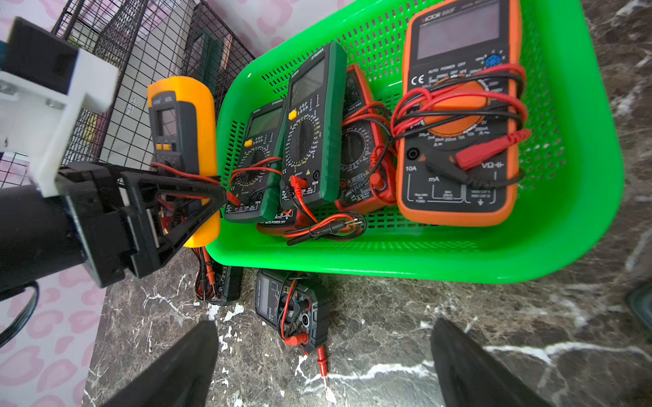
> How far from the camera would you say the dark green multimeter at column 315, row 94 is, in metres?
0.251 meters
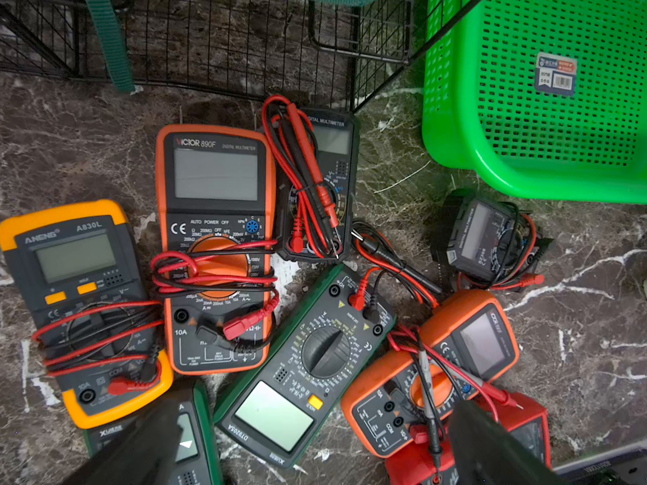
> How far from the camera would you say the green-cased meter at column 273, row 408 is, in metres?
0.246 meters
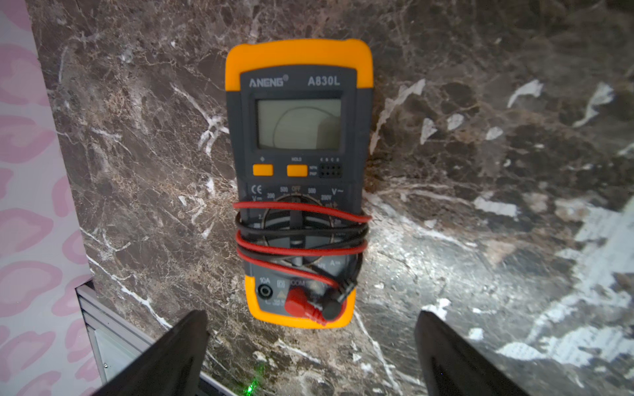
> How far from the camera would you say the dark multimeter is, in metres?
0.098 meters
